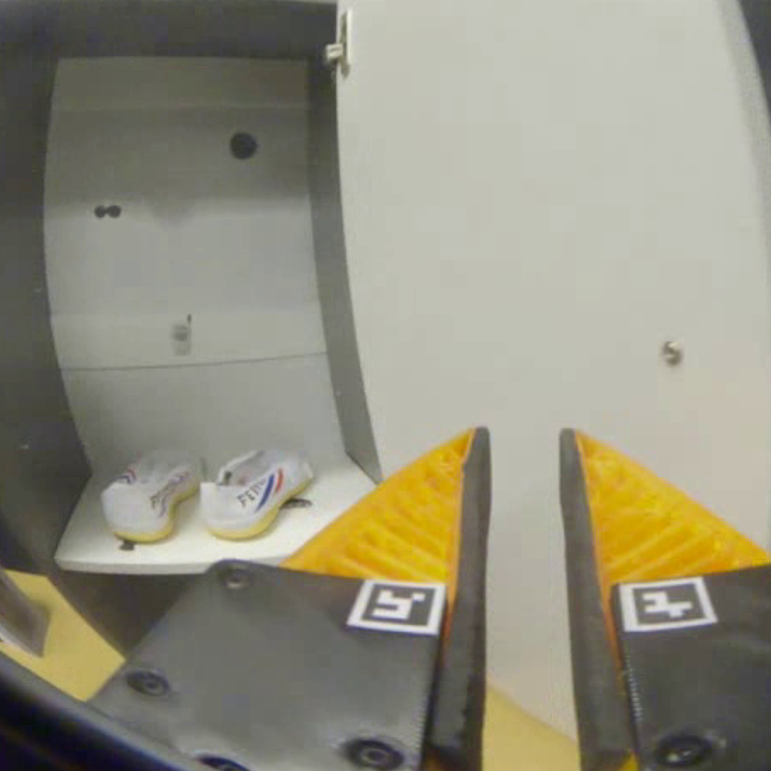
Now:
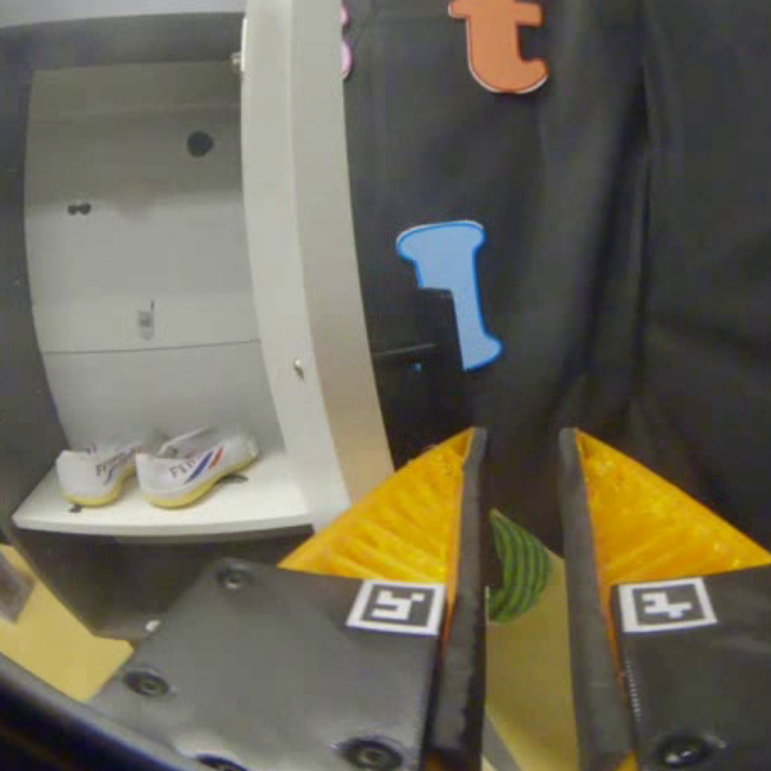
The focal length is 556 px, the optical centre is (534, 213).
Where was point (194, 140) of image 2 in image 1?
[237, 141]
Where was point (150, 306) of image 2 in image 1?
[186, 319]
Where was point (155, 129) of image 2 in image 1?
[194, 128]
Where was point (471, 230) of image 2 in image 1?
hidden
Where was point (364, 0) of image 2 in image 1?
hidden
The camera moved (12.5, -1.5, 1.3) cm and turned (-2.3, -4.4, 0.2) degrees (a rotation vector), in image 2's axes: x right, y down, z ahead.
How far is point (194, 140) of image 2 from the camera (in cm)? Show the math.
Same point in image 1: (237, 141)
Lens distortion: too large to triangulate
Depth ~ 65.0 cm
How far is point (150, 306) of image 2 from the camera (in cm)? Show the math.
Same point in image 1: (186, 319)
Lens distortion: too large to triangulate
Depth ~ 59.0 cm
